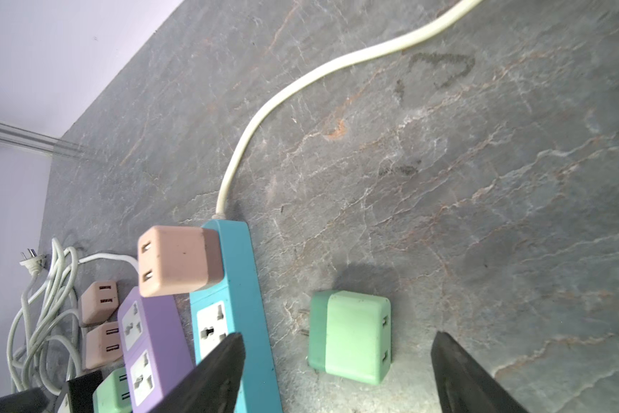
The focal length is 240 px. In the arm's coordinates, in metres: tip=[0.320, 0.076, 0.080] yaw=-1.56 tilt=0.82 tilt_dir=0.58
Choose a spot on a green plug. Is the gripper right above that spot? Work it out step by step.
Green plug: pixel (349, 317)
Going straight down, the gripper lands at: (373, 323)
Offset right in the image ≈ -0.014 m
Offset up in the image ≈ 0.001 m
Image right, in the arm's axes = (cos(yaw), sin(yaw)) = (cos(-1.56), sin(-1.56)) = (0.011, -1.000)
Image up, in the arm's axes = (-sin(yaw), cos(yaw)) = (1.000, 0.011)
Move = offset right × image right + offset up × image up = -0.014 × (0.011, -1.000) + 0.001 × (1.000, 0.011) = (0.001, 0.014) m
Target = tip + move = (0.320, 0.076) + (0.001, 0.014) = (0.321, 0.090) m
Distance to move = √(0.001² + 0.014²) = 0.014 m
Lined up (within 0.02 m)? 0.014 < 0.02, so yes
